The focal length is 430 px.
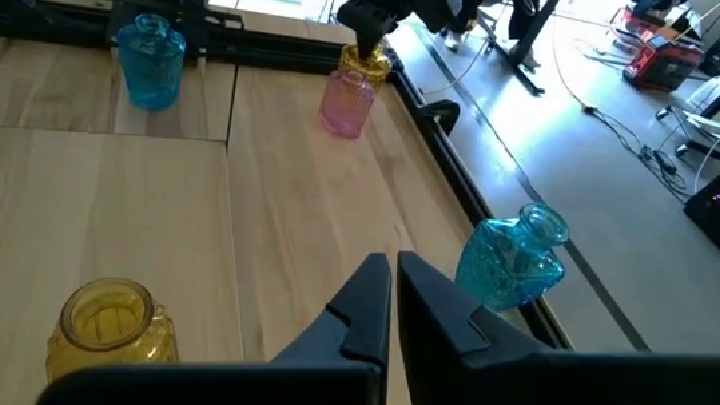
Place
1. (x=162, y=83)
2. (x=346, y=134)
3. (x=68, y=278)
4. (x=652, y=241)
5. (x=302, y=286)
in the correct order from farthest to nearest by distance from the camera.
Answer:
1. (x=652, y=241)
2. (x=346, y=134)
3. (x=162, y=83)
4. (x=302, y=286)
5. (x=68, y=278)

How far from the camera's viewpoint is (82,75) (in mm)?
518

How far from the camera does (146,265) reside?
32.6 cm

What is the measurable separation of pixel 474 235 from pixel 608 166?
2.677 metres

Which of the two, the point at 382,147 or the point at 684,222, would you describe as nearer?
the point at 382,147

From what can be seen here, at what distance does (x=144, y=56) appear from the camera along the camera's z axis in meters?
0.468

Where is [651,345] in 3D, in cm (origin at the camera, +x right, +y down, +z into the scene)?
(114.2, 56.2, 172.9)

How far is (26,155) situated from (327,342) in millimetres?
408

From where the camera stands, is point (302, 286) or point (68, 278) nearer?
point (68, 278)

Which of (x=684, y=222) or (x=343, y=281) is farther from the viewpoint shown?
(x=684, y=222)

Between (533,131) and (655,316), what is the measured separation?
1267mm

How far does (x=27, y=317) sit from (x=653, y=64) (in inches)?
179.47

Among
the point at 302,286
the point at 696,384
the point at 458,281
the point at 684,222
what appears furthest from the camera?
the point at 684,222

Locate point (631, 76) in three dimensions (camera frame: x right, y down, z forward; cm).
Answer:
(238.1, -110.4, 384.6)

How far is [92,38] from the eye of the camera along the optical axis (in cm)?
55.5

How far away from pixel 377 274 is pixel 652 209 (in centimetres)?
290.7

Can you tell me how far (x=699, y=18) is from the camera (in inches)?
172.64

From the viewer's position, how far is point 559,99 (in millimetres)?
3188

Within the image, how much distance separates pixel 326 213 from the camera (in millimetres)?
487

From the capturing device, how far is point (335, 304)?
7.6 cm

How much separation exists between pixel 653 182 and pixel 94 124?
10.131 feet

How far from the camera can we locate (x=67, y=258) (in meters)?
0.309

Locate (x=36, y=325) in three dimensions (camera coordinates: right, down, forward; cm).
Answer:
(-20.7, 7.9, 27.3)
